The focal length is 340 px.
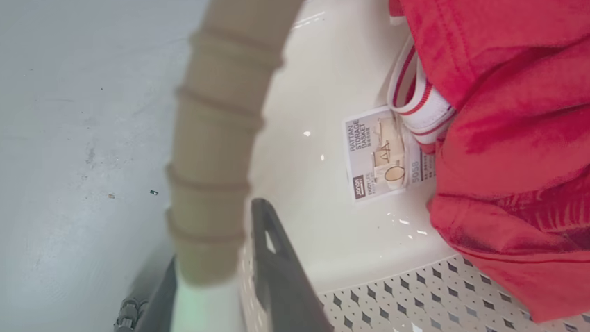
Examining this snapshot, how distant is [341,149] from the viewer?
38.5cm

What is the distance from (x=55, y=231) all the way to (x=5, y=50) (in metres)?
0.220

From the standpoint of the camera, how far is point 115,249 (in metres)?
0.405

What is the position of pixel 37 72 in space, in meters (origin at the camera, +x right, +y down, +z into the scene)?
(-0.293, -0.109, 0.356)

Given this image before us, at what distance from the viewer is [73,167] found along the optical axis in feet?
1.240

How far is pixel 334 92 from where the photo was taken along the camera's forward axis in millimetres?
370

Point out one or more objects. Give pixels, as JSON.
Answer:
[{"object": "sticker", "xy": [388, 153]}]

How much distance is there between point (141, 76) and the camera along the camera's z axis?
15.21 inches

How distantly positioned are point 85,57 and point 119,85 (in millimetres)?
48

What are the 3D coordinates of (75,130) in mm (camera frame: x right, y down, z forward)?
(-259, -44, 373)

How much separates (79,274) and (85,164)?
5.78 inches

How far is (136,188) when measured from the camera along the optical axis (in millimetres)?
400

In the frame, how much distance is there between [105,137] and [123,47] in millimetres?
107

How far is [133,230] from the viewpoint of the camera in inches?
16.02

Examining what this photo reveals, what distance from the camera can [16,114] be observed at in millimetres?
355
